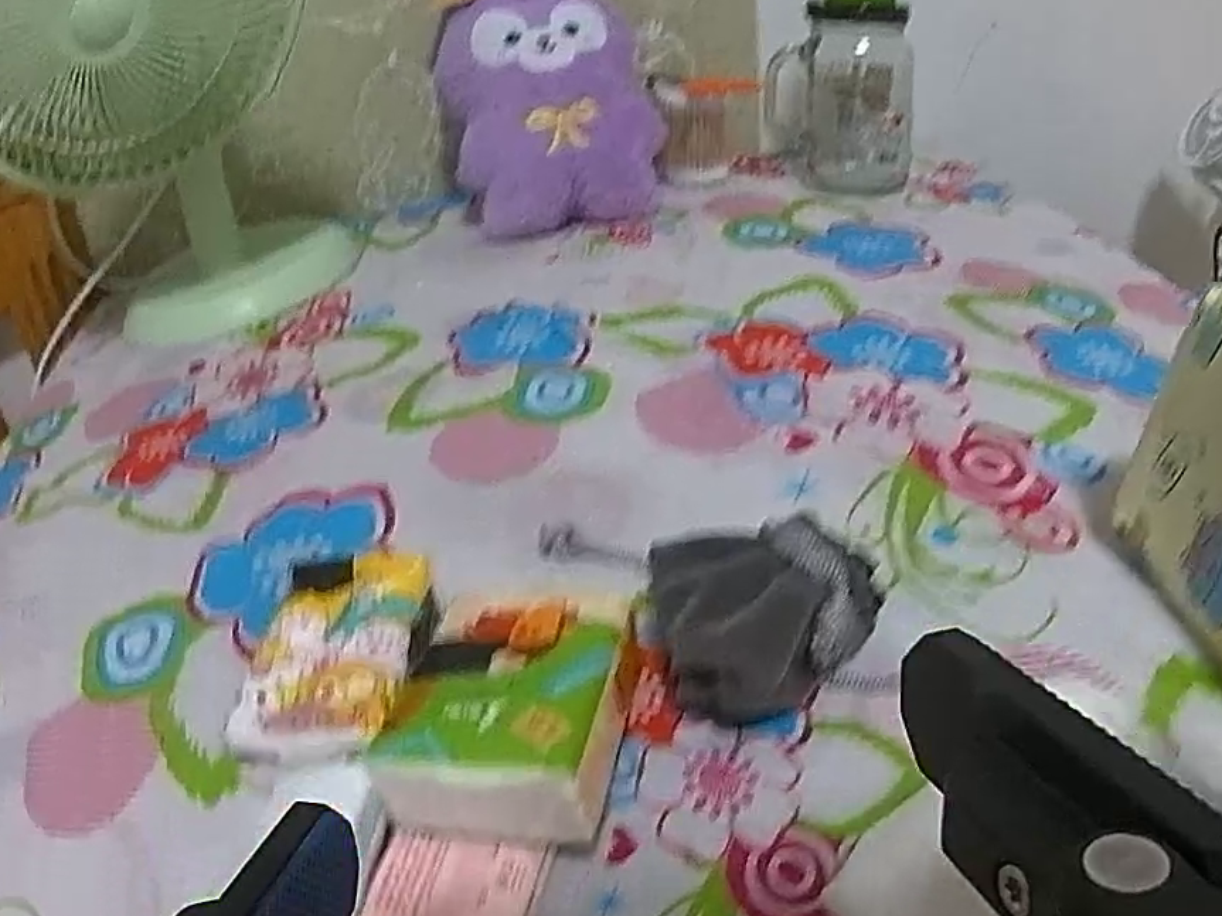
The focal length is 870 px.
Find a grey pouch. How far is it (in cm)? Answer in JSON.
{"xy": [755, 615], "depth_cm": 21.9}
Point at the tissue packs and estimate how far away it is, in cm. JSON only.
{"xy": [429, 700], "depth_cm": 20.4}
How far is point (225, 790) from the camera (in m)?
0.220
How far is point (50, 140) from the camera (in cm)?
32.3
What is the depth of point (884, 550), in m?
0.287
